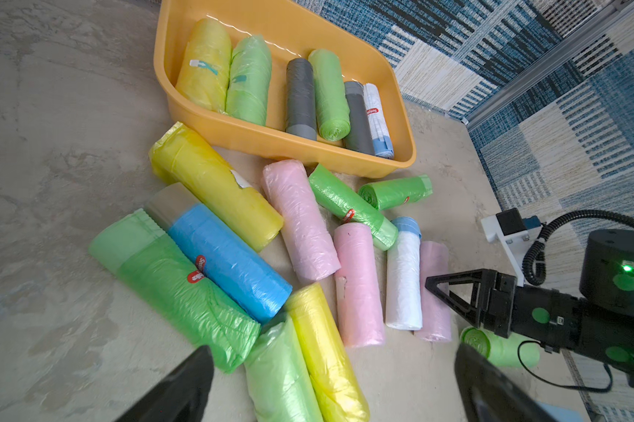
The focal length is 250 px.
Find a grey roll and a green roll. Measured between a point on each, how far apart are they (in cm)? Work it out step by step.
Grey roll: at (301, 126), depth ≈ 32.4 cm
Green roll: at (336, 197), depth ≈ 31.9 cm
Gap in the image plane ≈ 9.8 cm
Depth gap = 32.4 − 31.9 = 0.5 cm
Straight-line distance = √(gap in the image plane² + depth gap²) = √(9.8² + 0.5²) = 9.8 cm
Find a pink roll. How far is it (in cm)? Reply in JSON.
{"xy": [360, 324], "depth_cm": 26.4}
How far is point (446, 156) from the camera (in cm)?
59.1
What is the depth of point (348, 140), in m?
0.390
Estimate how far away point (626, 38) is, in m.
0.497
